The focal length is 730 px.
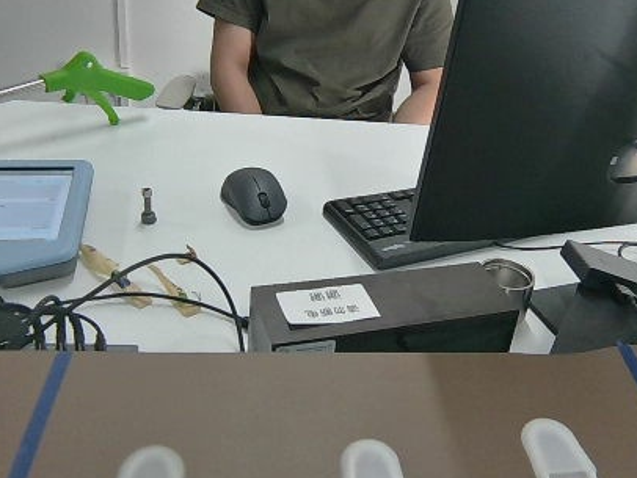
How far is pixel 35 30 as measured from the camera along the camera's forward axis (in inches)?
88.47

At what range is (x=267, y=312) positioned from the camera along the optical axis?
0.61m

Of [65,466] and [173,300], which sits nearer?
[65,466]

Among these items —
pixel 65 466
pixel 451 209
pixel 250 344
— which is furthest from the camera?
pixel 250 344

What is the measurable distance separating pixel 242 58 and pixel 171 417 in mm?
1119

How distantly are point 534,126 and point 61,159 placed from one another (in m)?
0.64

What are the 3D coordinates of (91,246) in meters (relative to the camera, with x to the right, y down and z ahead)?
(-0.231, 0.007, 0.763)

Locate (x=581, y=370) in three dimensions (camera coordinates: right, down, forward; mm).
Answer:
(190, 96, 518)

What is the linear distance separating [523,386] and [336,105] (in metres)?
1.02

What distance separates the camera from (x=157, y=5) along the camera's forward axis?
2.24 meters

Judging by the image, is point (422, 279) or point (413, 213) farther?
point (422, 279)

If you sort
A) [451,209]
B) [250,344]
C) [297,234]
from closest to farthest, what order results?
[451,209]
[250,344]
[297,234]

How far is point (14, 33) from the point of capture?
2248 millimetres

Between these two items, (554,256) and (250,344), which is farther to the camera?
(554,256)

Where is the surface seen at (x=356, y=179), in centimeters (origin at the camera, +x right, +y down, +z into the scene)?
(5.2, -8.1, 98.1)

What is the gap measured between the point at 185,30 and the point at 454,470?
6.806 ft

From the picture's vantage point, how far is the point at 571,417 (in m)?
0.48

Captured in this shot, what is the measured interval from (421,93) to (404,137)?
425 mm

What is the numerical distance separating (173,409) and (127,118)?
2.336 ft

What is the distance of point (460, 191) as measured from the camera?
0.57 metres

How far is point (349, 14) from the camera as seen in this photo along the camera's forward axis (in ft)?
4.73

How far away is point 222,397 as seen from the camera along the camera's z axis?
0.47 metres

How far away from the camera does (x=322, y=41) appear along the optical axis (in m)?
1.45
